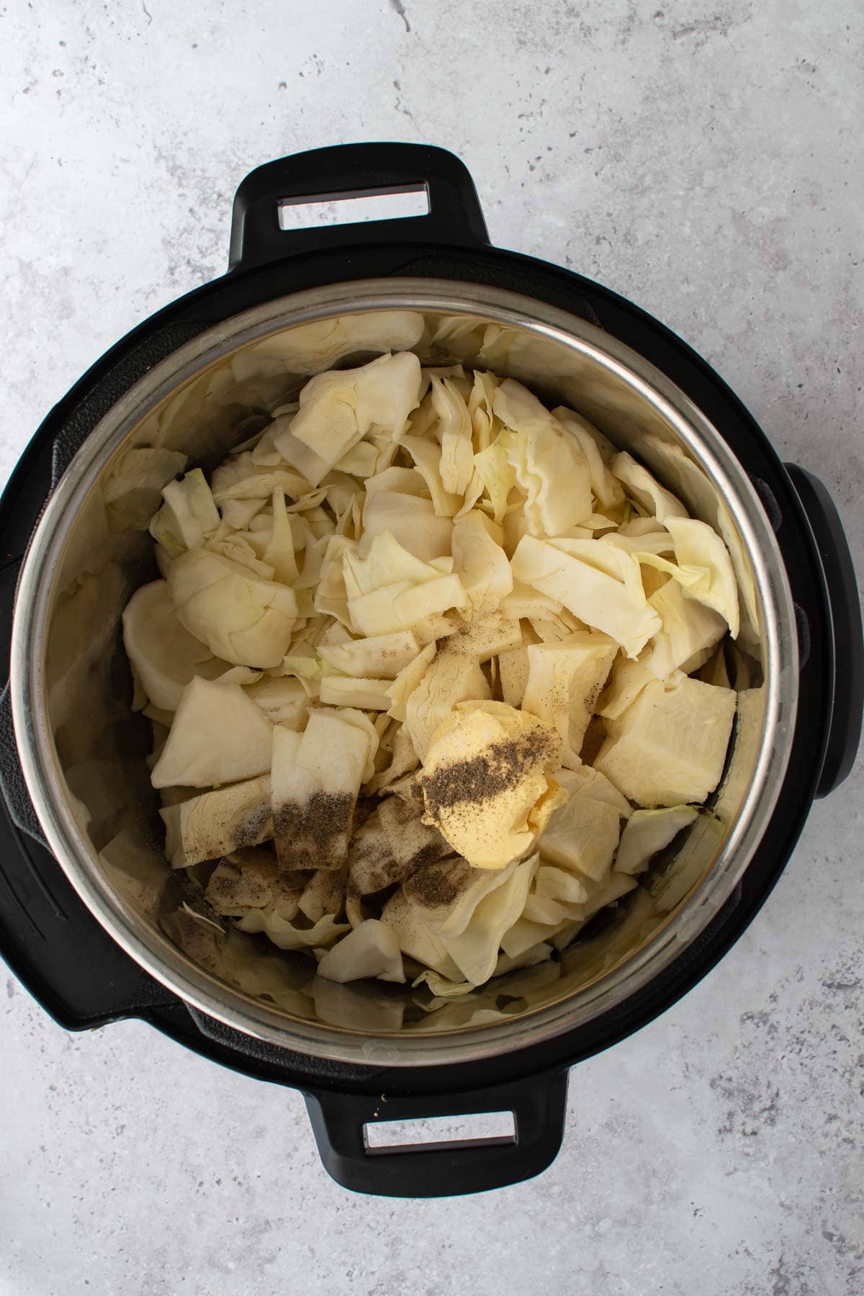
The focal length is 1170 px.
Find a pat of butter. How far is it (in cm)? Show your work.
Pixel: (491, 782)
Opposite edges: (486, 867), (496, 703)
Size in pixels = sqrt((496 - 486)^2 + (867 - 703)^2) = 164 px
True size ≈ 5.4 cm
Distance from the camera = focal length * true size / size in pixels = 1170 * 5.4 / 164 = 38.5 cm
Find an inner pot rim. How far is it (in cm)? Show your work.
Pixel: (153, 939)
Opposite edges: (95, 914), (710, 428)
Size in pixels = sqrt((710 - 95)^2 + (914 - 428)^2) = 784 px
True size ≈ 23.5 cm
Distance from the camera = focal length * true size / size in pixels = 1170 * 23.5 / 784 = 35.1 cm
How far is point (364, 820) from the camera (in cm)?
40.9
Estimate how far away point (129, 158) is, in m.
0.467
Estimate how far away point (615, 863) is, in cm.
40.2
